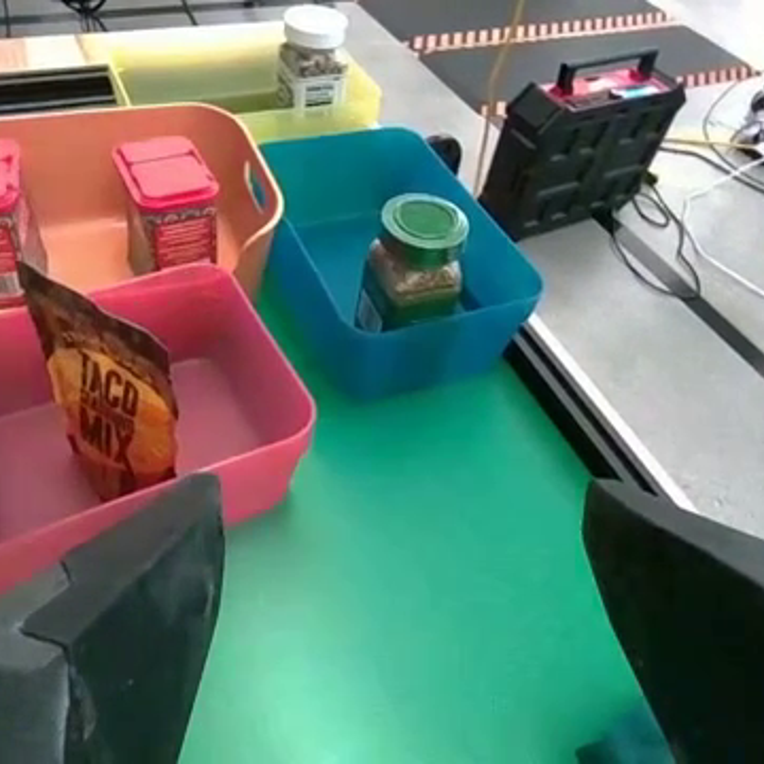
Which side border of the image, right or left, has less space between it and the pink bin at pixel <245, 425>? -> Left
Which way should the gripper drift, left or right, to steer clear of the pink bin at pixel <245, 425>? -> Right
